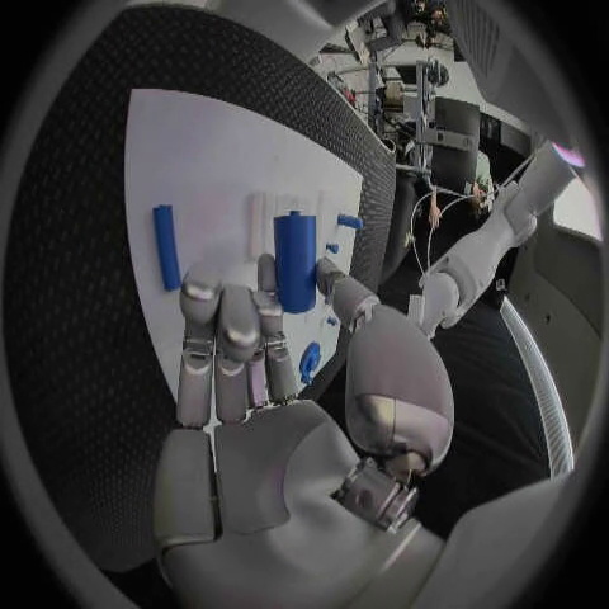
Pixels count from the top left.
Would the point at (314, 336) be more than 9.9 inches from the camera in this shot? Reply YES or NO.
YES
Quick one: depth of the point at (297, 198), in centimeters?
About 19.7 centimeters
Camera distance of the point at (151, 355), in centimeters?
About 11.7 centimeters
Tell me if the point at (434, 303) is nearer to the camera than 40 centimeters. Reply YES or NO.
YES
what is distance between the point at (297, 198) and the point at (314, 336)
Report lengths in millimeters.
About 220 millimeters
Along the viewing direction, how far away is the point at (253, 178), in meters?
About 0.146 meters
